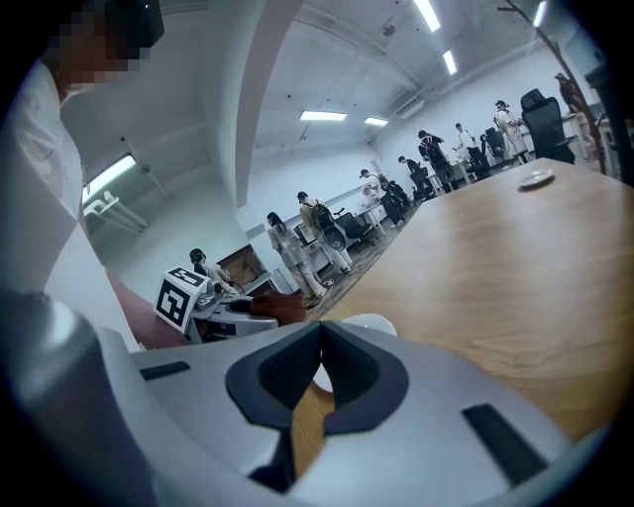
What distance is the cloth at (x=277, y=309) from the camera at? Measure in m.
roughly 0.226 m
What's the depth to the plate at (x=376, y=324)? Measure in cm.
roughly 22.8 cm
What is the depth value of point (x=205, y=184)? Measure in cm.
roughly 235.4 cm
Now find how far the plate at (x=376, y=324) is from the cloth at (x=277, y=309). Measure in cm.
roughly 16.5 cm
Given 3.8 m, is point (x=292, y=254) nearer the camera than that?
yes
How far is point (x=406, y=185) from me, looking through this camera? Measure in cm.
roughly 461.3 cm
